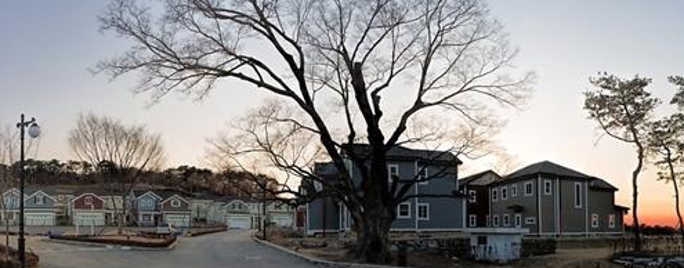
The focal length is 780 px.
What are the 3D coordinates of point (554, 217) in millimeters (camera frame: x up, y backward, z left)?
(-6312, -58571, -16060)

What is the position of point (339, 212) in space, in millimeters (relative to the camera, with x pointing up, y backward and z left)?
(-5966, -59966, 201)

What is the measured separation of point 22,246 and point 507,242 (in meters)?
25.0

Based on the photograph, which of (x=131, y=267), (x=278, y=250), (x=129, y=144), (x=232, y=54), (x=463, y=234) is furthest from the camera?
(x=129, y=144)

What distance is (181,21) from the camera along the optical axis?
1355 inches

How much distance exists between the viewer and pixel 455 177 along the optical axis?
6121 cm

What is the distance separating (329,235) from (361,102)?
78.4 ft

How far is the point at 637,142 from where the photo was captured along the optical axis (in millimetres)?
44795

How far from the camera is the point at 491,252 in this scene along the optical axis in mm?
40866

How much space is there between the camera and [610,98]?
148 ft

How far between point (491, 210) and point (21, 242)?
165ft

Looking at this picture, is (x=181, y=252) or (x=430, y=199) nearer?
(x=181, y=252)

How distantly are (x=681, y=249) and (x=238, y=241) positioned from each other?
30.3 meters

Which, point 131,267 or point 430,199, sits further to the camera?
point 430,199

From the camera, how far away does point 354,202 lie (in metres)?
36.4

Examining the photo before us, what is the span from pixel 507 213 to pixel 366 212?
3096 centimetres

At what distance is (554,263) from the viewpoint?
3881 centimetres

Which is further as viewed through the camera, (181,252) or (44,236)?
(44,236)

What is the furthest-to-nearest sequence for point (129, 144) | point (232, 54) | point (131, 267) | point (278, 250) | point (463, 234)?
point (129, 144) → point (463, 234) → point (278, 250) → point (232, 54) → point (131, 267)

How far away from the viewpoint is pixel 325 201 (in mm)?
58758

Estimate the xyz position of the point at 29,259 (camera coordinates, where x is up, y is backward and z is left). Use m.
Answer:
(-4.24, -27.06, 10.58)

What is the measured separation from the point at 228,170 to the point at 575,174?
2824 centimetres

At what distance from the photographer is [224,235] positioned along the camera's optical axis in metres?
73.5
